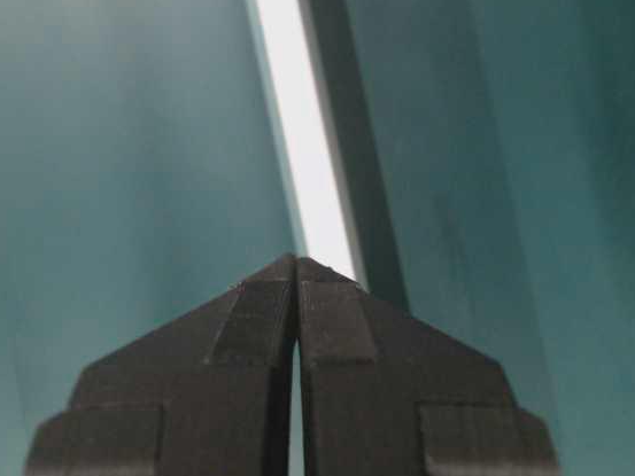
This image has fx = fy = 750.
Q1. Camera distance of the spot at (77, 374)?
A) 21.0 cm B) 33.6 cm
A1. B)

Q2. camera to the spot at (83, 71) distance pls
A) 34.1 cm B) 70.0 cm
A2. A)

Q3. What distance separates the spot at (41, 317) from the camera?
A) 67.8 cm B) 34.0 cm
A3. B)

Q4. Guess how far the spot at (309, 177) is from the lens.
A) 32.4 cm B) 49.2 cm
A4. A)

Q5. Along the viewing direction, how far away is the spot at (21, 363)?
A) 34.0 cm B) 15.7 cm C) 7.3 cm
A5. A)

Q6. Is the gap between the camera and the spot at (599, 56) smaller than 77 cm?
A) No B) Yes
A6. B)

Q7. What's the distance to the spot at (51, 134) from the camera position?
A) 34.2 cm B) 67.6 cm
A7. A)

